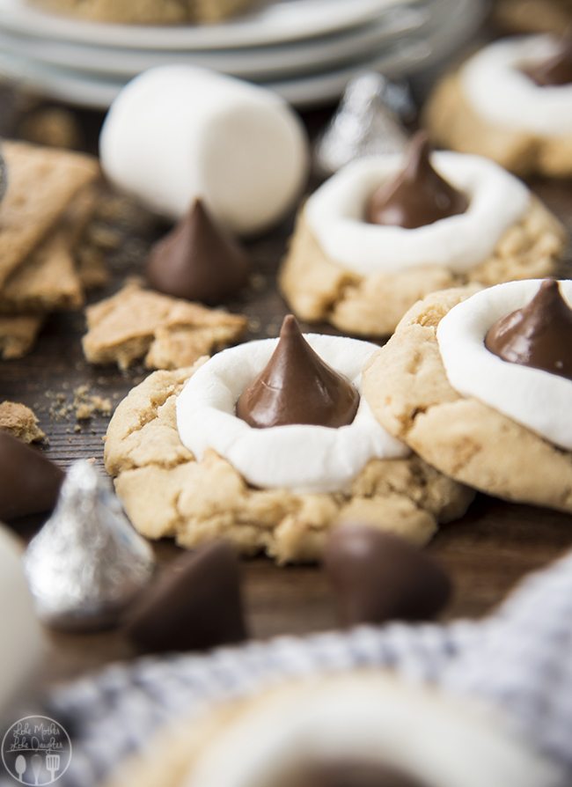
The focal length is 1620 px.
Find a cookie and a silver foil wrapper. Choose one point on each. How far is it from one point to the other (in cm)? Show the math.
Cookie: at (247, 507), depth ≈ 26.1 cm
Silver foil wrapper: at (86, 556), depth ≈ 24.3 cm
Gap in the image plane ≈ 2.5 cm
Depth gap = 26.1 − 24.3 = 1.8 cm
Total distance = √(gap in the image plane² + depth gap²) = √(2.5² + 1.8²) = 3.1 cm
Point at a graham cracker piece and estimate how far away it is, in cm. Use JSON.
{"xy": [155, 329], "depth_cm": 32.1}
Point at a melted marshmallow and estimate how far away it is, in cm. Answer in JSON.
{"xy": [281, 443], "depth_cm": 26.3}
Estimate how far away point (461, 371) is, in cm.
26.6
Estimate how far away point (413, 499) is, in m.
0.265
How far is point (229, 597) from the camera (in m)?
0.239
